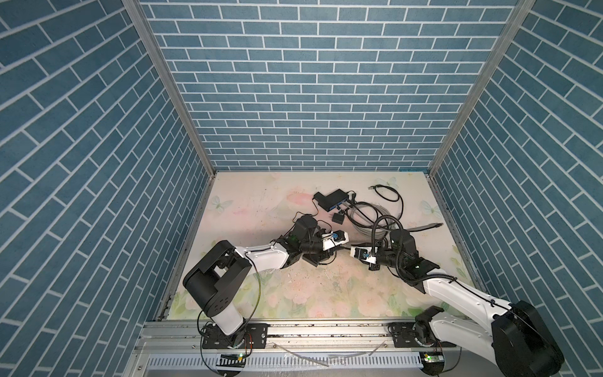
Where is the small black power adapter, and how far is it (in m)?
(338, 218), 1.037 m
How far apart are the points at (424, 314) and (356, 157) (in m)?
0.769
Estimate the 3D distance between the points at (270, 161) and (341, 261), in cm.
63.9
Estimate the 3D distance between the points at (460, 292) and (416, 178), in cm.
80.6
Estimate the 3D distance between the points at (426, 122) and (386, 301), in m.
0.787
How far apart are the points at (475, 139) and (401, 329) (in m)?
0.791
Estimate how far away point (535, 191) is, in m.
0.687
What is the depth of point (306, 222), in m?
0.687
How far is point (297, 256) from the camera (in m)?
0.691
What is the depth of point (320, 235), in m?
0.803
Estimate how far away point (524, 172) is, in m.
0.732
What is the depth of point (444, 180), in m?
1.171
